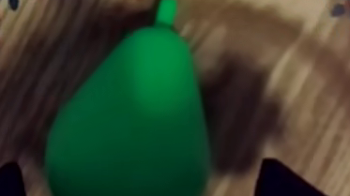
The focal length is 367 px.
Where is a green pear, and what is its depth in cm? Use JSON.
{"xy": [134, 139], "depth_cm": 11.7}
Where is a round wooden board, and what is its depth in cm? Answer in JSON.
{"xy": [318, 57], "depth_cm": 15.3}
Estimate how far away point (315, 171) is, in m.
0.170
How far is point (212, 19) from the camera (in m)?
0.151
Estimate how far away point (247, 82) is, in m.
0.160
